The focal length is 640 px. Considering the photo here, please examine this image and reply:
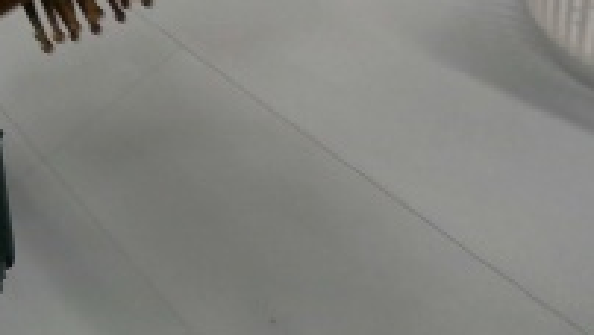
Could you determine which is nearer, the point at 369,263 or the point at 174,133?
the point at 369,263

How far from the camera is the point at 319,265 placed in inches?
9.96

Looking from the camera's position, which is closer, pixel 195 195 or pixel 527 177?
pixel 527 177

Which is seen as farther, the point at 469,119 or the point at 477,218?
the point at 469,119

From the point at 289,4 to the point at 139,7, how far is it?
0.098 metres

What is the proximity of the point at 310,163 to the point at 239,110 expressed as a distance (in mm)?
51

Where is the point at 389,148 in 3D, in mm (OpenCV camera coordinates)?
(39, -9, 276)

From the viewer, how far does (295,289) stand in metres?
0.250

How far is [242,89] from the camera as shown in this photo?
1.044 feet

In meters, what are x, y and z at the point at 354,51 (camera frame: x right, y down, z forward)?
(0.028, -0.058, 0.314)

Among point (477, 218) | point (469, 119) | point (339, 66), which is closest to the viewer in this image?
point (477, 218)

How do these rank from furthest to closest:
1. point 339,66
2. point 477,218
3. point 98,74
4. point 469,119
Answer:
point 98,74 > point 339,66 > point 469,119 > point 477,218

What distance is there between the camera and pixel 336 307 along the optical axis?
242 mm

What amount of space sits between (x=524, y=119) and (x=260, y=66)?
13.1 cm

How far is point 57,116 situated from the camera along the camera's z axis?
0.341m

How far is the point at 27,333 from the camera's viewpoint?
26.9 cm

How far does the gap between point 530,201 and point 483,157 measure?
0.026m

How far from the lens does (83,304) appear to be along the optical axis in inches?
10.61

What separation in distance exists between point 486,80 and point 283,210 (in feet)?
0.347

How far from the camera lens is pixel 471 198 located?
253 mm

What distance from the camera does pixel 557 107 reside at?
266mm

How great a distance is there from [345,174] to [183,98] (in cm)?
10.1

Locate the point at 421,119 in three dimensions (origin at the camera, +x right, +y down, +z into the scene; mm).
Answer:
(54, -22, 280)
